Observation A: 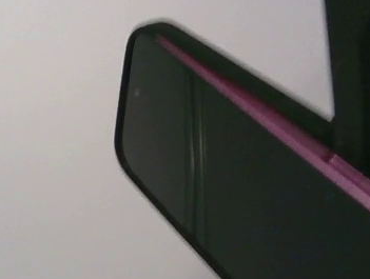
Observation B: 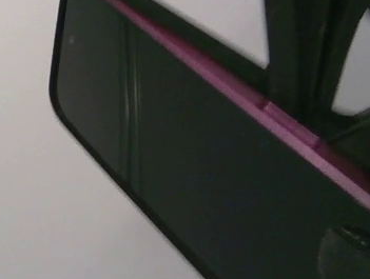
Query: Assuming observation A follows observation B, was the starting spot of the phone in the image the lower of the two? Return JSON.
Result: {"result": "no"}
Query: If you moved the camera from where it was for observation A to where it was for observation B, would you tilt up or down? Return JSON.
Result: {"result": "down"}
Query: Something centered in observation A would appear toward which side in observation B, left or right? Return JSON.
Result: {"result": "left"}
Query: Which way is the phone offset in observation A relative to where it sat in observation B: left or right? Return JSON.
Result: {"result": "right"}
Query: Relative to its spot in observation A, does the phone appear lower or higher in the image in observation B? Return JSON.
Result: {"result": "higher"}
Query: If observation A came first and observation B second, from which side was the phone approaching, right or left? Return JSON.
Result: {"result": "right"}
